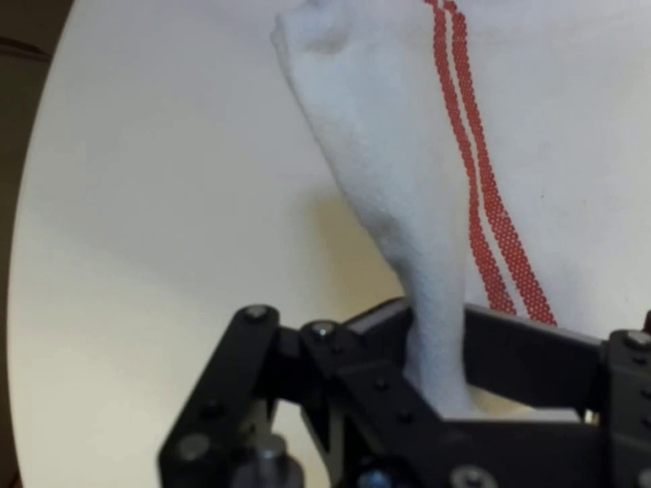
The depth of the towel located at 390,155 is 6 in.
From where the picture was taken, the spot at pixel 395,139 is about 6 in away.
The camera is separated from the spot at pixel 426,344 by 5 in.
